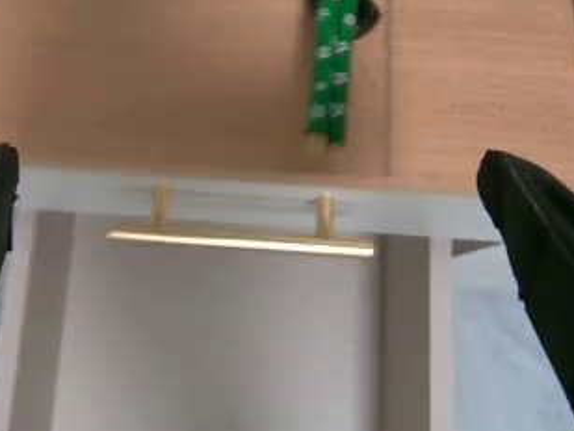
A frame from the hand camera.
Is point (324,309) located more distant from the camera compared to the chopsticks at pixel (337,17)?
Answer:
Yes.
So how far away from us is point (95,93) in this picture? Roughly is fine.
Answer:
237 millimeters.
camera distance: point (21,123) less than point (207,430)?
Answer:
Yes.
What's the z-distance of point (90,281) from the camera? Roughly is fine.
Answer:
599 millimeters.
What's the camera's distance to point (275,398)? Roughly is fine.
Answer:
611 millimeters.
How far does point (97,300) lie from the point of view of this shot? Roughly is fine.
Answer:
599 millimeters.
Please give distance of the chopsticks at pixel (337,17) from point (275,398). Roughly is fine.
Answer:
451 millimeters.
